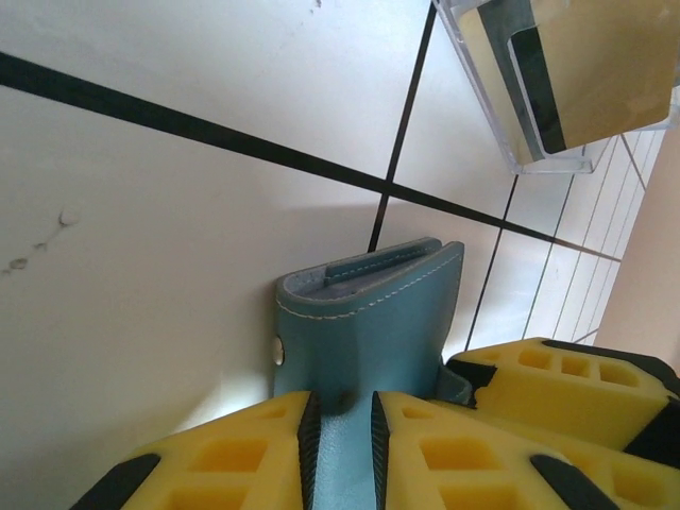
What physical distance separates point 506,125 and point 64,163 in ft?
0.49

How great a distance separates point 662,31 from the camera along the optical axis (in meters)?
0.12

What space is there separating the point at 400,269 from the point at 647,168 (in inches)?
21.82

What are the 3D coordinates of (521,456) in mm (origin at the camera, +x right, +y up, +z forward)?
(28, -30, 63)

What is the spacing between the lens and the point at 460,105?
140 millimetres

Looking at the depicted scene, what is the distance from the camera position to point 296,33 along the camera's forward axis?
3.33 inches

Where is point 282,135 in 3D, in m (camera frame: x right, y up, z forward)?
(-0.012, 0.026, 0.089)

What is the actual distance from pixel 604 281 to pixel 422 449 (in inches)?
20.73

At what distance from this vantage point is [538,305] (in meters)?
0.29

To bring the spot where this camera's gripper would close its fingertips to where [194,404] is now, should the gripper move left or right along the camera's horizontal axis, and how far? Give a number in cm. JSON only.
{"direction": "left", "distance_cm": 3.3}

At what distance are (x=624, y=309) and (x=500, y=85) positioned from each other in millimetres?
622

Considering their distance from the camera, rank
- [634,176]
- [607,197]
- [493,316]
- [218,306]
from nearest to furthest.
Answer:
1. [218,306]
2. [493,316]
3. [607,197]
4. [634,176]

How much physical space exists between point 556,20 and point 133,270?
0.13m

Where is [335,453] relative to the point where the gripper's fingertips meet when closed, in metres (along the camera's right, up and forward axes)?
(-0.002, -0.012, 0.005)

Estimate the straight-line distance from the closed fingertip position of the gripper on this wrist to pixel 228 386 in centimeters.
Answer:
2.7

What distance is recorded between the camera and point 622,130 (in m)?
0.16

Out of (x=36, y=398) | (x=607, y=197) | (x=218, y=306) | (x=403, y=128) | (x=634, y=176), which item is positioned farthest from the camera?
(x=634, y=176)

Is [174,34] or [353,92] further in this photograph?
[353,92]

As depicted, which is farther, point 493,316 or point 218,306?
point 493,316

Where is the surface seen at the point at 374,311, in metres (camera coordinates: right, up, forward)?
(0.008, -0.012, 0.093)

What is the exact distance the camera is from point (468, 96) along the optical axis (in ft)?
0.47

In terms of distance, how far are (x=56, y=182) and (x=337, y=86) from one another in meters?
0.06

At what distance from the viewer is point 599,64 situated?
0.439 feet

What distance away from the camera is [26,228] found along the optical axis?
2.35 inches

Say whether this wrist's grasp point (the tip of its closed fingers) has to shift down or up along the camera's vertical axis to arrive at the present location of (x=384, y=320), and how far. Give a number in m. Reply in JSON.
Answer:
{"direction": "up", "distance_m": 0.020}

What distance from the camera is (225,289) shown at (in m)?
0.09
